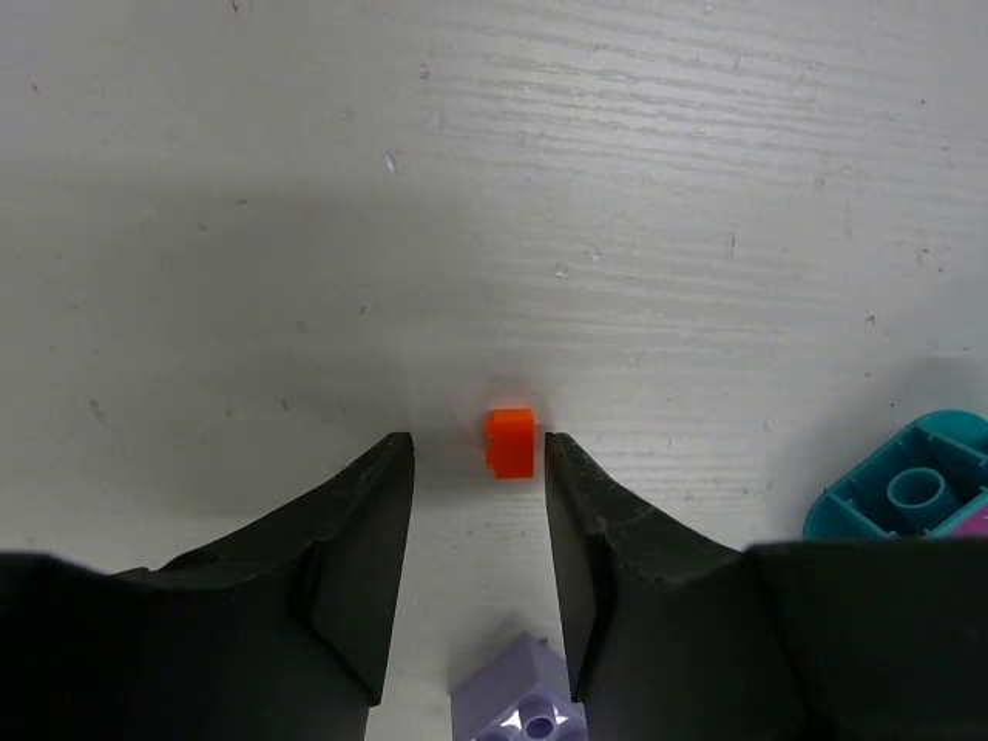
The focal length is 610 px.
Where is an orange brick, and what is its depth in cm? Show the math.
Position in the image: (511, 442)
Edge pixels: (510, 409), (510, 479)
Size in the image = 479 − 409 = 70 px
Real size ≈ 1.7 cm
Distance from the camera = focal length × real size ÷ size in the image = 610 × 1.7 ÷ 70 = 14.8 cm
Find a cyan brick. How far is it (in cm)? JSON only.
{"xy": [911, 494], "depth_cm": 15.6}
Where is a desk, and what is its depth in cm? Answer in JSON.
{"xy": [649, 170], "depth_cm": 13.8}
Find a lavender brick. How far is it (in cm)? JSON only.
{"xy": [525, 713], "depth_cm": 15.6}
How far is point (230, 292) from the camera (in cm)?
13.5
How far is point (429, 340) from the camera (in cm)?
14.4
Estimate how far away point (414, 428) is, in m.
0.150
